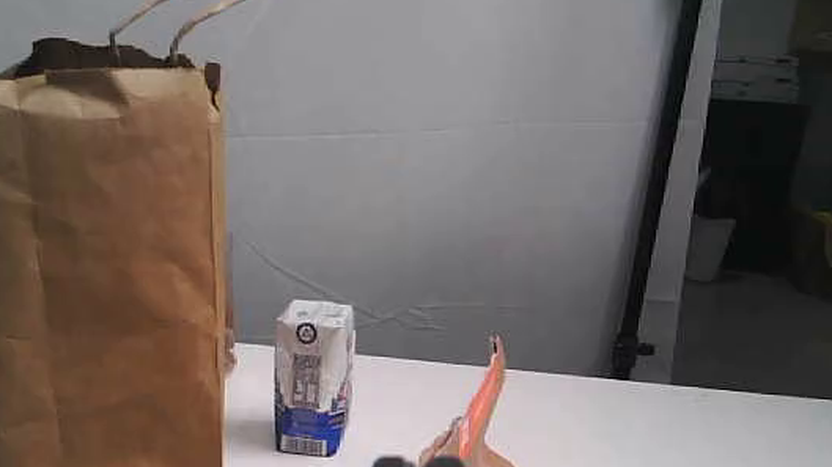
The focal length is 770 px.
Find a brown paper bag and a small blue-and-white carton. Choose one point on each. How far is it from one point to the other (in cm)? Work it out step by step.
Brown paper bag: pixel (55, 386), depth ≈ 29.3 cm
Small blue-and-white carton: pixel (312, 379), depth ≈ 50.9 cm
Difference across the image ≈ 7.0 cm
Depth difference = 50.9 - 29.3 = 21.6 cm
Total distance = √(difference across the image² + depth difference²) = √(7.0² + 21.6²) = 22.7 cm
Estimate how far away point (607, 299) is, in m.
0.98
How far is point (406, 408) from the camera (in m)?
0.61
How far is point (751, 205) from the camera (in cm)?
285.5
